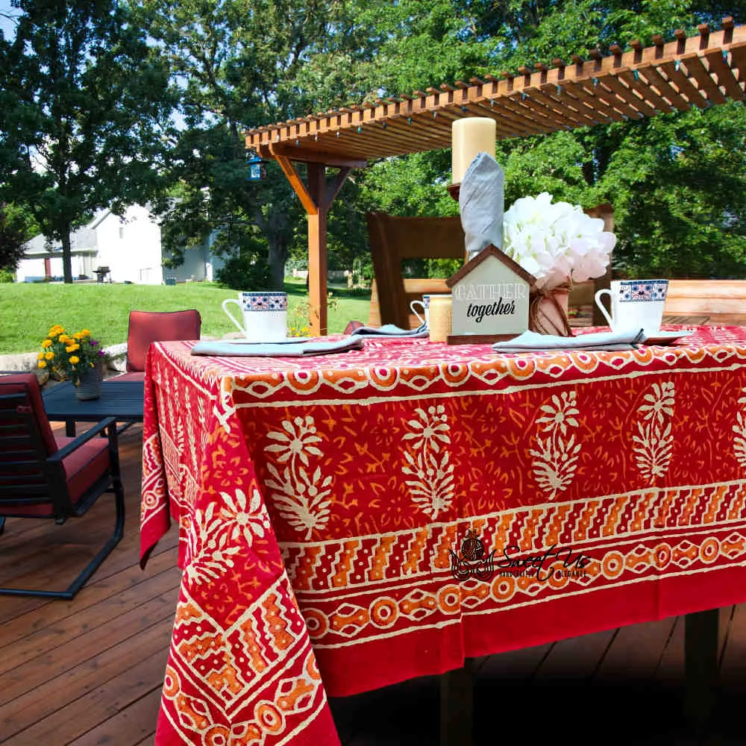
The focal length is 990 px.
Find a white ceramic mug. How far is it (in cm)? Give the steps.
Position in the image: (635, 304)
Endpoints: (598, 306), (665, 302)
Apparent size = sqrt((665 - 598)^2 + (306 - 302)^2) = 67 px
True size ≈ 11.4 cm
Depth = focal length * true size / apparent size = 990 * 11.4 / 67 = 168.4 cm
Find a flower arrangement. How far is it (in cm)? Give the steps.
Position in the image: (556, 241)
Endpoints: (504, 218), (607, 262)
Apparent size = sqrt((607 - 504)^2 + (262 - 218)^2) = 112 px
True size ≈ 19.5 cm
Depth = focal length * true size / apparent size = 990 * 19.5 / 112 = 172.4 cm
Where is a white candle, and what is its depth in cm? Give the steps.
Position in the image: (471, 142)
Endpoints: (453, 182), (485, 116)
Apparent size = sqrt((485 - 453)^2 + (182 - 116)^2) = 73 px
True size ≈ 13.2 cm
Depth = focal length * true size / apparent size = 990 * 13.2 / 73 = 179.0 cm
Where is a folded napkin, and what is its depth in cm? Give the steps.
Position in the image: (277, 348)
Endpoints: (192, 350), (362, 345)
Apparent size = sqrt((362 - 192)^2 + (350 - 345)^2) = 170 px
True size ≈ 27.6 cm
Depth = focal length * true size / apparent size = 990 * 27.6 / 170 = 160.7 cm
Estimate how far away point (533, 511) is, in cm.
153.5
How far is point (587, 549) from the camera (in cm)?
156.5
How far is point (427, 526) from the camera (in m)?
1.476
